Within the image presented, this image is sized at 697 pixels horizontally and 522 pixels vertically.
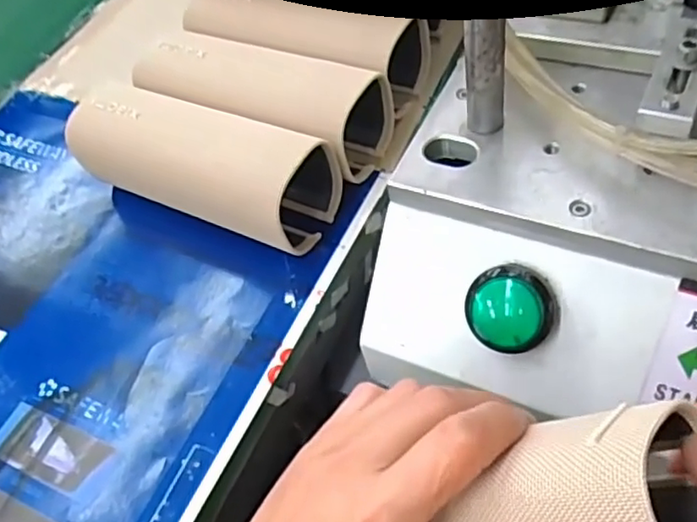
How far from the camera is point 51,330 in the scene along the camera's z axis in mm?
413

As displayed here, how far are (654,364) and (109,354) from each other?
1.034 ft

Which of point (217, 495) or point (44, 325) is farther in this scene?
point (44, 325)

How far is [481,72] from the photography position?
1.052 feet

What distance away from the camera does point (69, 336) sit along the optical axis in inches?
16.16

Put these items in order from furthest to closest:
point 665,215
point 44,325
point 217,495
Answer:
point 44,325 → point 217,495 → point 665,215

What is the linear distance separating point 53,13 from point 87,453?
869 mm

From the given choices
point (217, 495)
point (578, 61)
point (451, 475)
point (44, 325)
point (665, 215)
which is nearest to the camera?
point (451, 475)

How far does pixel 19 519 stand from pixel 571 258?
1.061ft

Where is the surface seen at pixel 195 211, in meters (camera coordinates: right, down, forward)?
(-0.104, -0.034, 0.433)

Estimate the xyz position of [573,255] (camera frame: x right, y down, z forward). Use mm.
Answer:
(111, -3, 312)

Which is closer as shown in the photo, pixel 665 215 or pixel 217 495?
pixel 665 215

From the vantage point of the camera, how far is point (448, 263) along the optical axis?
13.39 inches

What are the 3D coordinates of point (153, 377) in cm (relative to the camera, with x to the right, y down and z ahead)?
(-11.9, 7.1, 38.5)

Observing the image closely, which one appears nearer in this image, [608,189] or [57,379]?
[608,189]

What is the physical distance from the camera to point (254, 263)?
41.8cm

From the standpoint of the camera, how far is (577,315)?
0.317 m

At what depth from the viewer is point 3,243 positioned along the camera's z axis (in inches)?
19.16

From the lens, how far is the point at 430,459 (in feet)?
0.726

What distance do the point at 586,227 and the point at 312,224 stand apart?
0.588ft

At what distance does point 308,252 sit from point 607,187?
0.182m

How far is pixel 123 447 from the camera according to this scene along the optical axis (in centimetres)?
36.3

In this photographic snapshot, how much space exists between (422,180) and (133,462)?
23.0 cm
